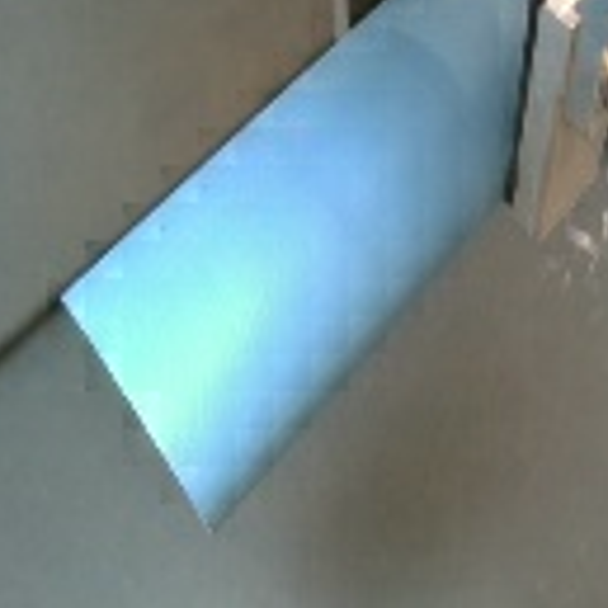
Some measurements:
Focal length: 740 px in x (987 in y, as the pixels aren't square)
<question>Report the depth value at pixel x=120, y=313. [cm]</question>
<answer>12.1 centimeters</answer>
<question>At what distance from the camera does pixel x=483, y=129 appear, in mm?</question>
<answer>135 millimeters</answer>
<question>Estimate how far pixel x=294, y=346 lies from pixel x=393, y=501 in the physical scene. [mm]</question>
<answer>135 millimeters</answer>
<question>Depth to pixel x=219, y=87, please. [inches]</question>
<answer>12.2 inches</answer>
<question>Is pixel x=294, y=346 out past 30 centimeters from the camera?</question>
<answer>No</answer>
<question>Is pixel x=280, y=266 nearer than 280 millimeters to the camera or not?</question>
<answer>Yes</answer>
